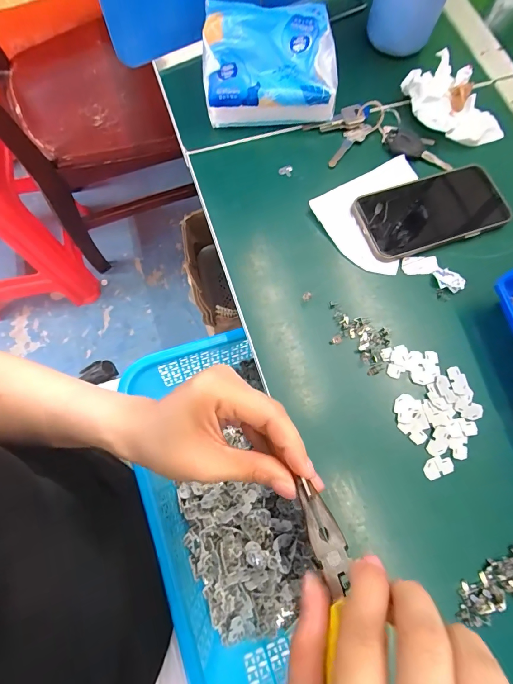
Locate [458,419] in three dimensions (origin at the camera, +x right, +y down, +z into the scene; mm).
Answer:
(184, 70, 327)

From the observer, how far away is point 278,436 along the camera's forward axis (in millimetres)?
204

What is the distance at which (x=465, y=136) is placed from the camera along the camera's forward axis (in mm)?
407

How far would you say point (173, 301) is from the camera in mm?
1124

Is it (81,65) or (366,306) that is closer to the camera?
(366,306)

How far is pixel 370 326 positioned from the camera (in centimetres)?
34.9

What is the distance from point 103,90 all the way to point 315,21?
65.4 centimetres

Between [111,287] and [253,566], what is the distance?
0.97 m

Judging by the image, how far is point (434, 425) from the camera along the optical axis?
322 millimetres

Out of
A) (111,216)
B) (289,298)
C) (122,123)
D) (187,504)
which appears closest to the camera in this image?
(289,298)

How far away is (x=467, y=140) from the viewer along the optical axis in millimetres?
412

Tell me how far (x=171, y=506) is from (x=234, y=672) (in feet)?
0.56

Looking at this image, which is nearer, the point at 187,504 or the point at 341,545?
the point at 341,545

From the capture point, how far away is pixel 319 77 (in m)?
0.38

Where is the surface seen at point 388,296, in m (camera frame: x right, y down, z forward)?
(0.134, -0.047, 0.365)

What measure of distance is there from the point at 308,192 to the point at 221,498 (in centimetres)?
36.1

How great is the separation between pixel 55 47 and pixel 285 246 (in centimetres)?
90.0

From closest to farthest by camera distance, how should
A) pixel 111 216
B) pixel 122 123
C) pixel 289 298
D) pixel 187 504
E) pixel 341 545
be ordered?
1. pixel 341 545
2. pixel 289 298
3. pixel 187 504
4. pixel 122 123
5. pixel 111 216

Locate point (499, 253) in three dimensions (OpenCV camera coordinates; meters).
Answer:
(0.259, -0.095, 0.385)

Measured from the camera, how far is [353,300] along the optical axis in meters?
0.36

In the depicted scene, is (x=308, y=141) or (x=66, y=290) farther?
(x=66, y=290)

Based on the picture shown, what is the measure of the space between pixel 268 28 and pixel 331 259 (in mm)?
241

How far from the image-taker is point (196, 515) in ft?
1.36
